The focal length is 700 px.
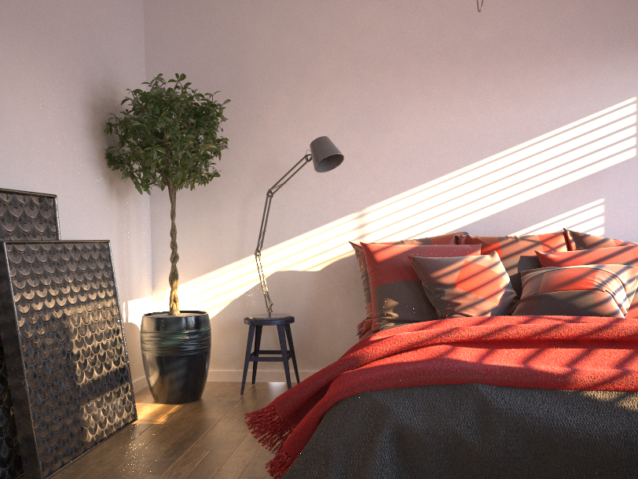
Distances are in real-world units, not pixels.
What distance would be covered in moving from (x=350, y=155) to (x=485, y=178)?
0.92 m

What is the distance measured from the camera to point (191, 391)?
423 cm

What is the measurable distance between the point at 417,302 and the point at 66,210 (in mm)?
2003

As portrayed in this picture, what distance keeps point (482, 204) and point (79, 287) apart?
263cm

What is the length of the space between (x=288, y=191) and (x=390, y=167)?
719 mm

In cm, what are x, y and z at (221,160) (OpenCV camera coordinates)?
(-68, -55, 490)

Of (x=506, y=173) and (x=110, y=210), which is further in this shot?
(x=506, y=173)

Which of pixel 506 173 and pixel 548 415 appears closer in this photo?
pixel 548 415

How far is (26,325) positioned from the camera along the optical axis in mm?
2948

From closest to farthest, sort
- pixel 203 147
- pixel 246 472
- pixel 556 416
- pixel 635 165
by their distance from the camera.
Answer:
pixel 556 416 → pixel 246 472 → pixel 203 147 → pixel 635 165

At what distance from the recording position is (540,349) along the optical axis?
270 centimetres

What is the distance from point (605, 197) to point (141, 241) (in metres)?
3.11

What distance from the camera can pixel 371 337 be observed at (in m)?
3.17

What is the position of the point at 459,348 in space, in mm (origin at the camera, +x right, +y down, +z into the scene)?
(551, 426, 2717)

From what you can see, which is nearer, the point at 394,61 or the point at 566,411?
the point at 566,411

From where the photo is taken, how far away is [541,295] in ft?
12.0

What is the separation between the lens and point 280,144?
4.84 meters

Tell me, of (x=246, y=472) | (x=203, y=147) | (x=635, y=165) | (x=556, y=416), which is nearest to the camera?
(x=556, y=416)

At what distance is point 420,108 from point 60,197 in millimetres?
2386

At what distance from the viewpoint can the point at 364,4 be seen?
476cm

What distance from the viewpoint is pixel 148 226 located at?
4.92 metres

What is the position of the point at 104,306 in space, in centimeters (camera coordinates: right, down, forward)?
(-115, 36, 372)

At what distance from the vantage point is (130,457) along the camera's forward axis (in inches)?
125
